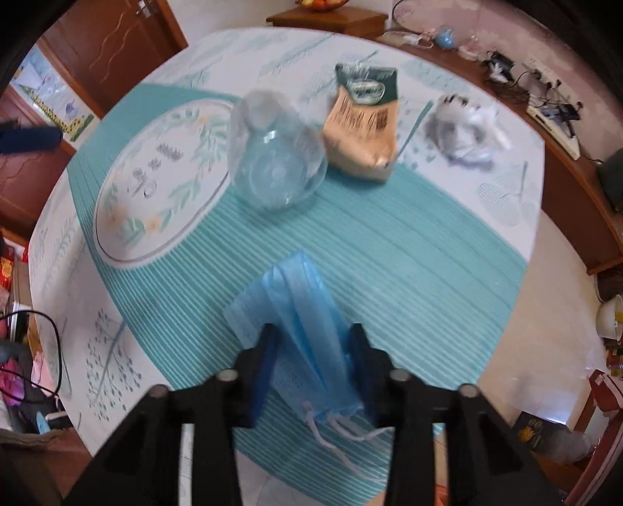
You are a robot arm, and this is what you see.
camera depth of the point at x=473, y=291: 13 cm.
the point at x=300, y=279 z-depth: 11 cm.
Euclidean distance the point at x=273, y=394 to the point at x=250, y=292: 6 cm.
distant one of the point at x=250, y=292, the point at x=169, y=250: The point at x=169, y=250.
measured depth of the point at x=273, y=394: 13 cm.
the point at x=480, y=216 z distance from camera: 14 cm.
